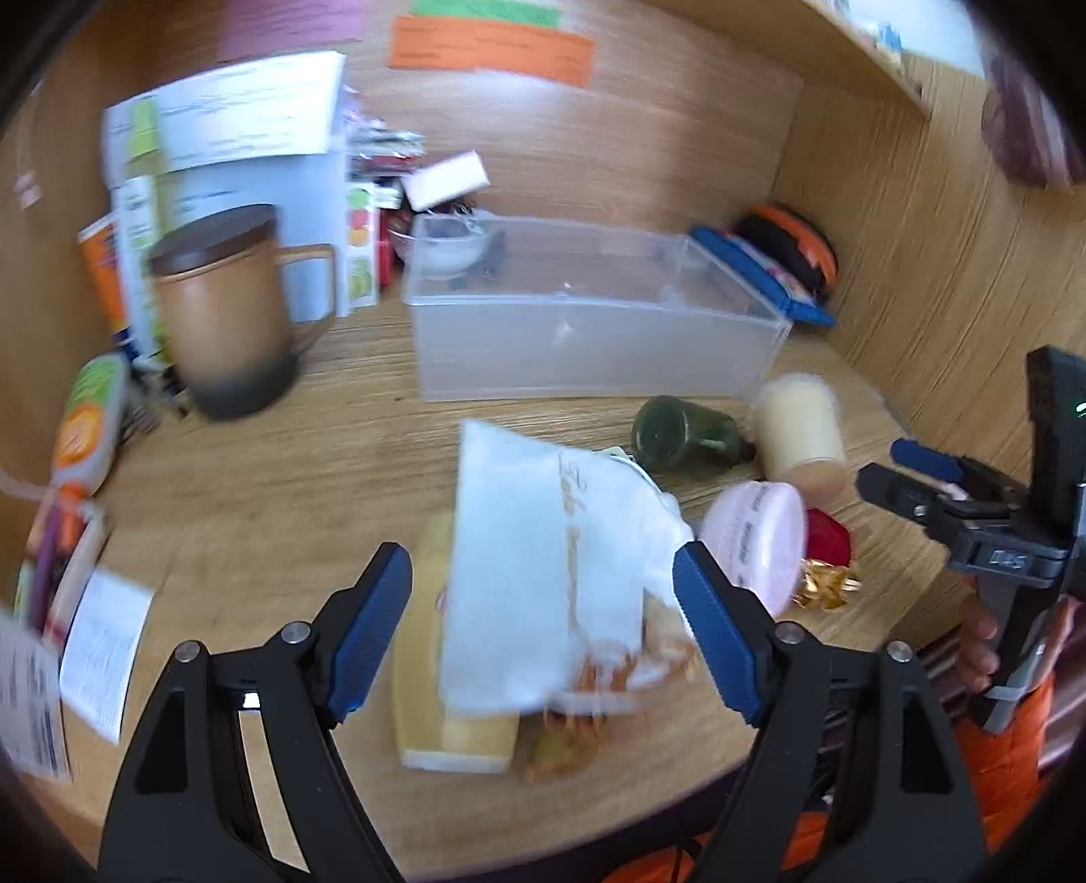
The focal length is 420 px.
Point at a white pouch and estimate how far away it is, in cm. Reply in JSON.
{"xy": [544, 564], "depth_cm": 13.4}
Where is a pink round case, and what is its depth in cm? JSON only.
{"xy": [754, 544], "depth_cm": 14.4}
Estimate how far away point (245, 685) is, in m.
0.053
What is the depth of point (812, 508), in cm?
22.5
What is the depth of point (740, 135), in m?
0.403
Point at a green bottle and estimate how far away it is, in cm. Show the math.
Pixel: (679, 432)
Edges: (688, 400), (694, 467)
Span in pixels = √((694 − 688)² + (467 − 400)²) = 67 px
Real span ≈ 3.8 cm
Distance = focal length × real span ÷ span in pixels = 420 × 3.8 ÷ 67 = 23.8 cm
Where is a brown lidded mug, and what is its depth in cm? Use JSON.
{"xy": [225, 313], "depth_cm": 16.4}
